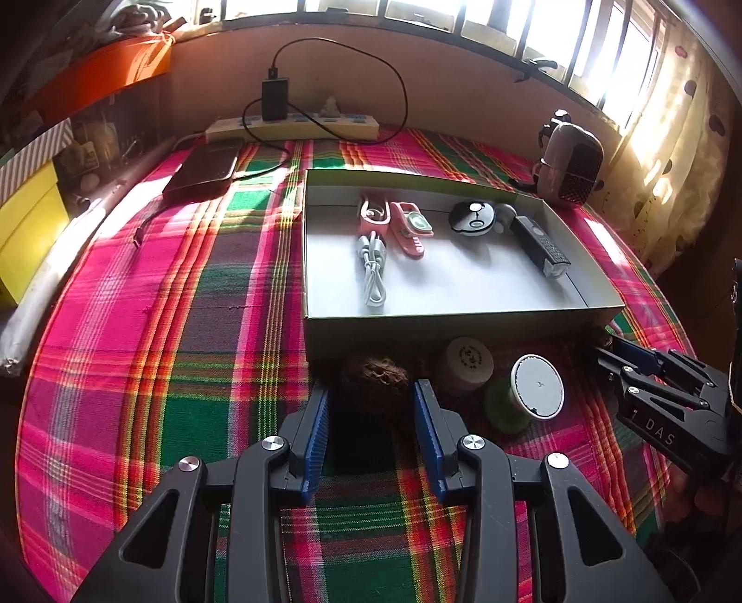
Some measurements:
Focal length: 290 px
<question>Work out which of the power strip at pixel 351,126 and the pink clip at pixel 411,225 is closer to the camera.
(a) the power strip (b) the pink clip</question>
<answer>b</answer>
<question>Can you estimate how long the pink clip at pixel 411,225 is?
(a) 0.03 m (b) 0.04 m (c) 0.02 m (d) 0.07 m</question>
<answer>b</answer>
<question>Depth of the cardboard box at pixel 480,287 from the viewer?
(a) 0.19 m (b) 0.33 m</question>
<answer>a</answer>
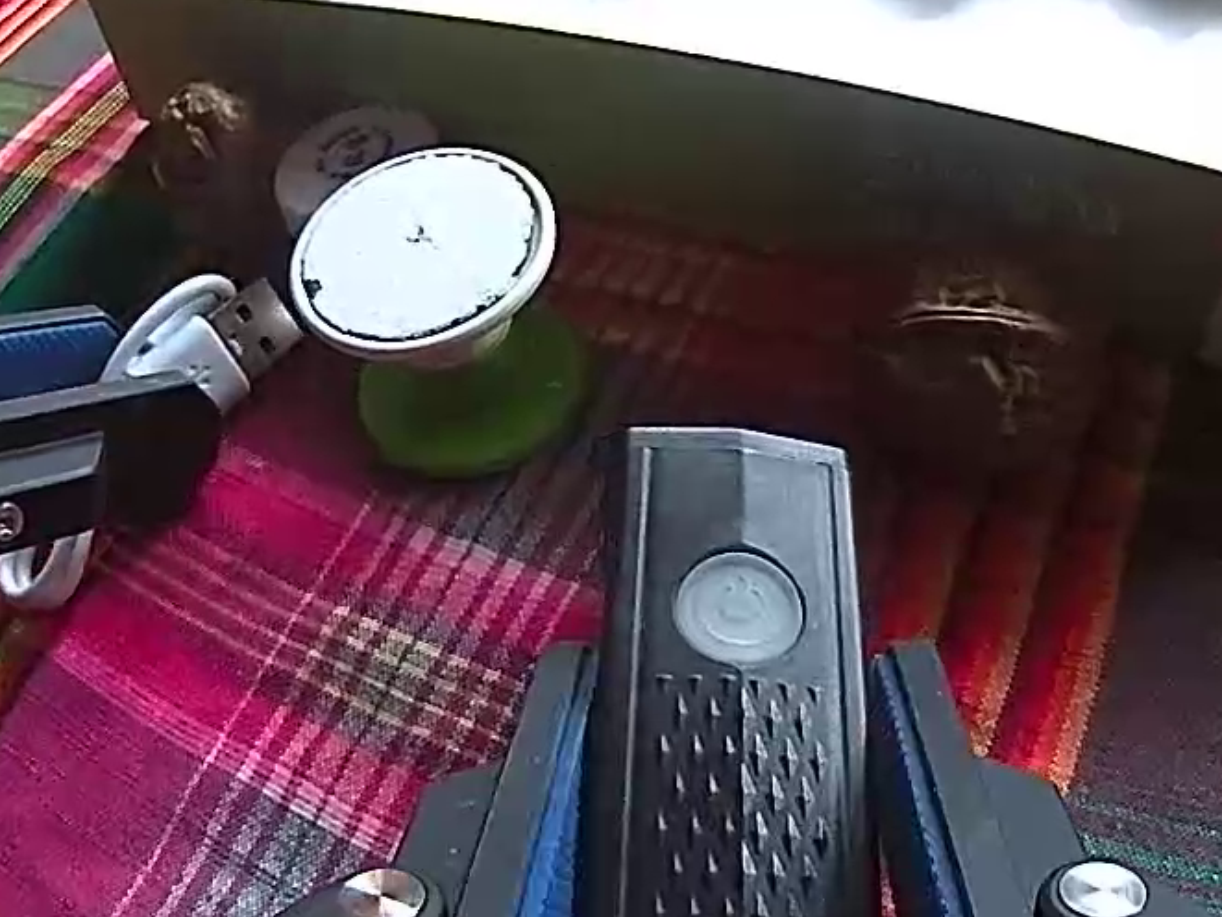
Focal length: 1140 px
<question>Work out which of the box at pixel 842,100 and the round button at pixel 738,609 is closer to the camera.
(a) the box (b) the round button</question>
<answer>b</answer>
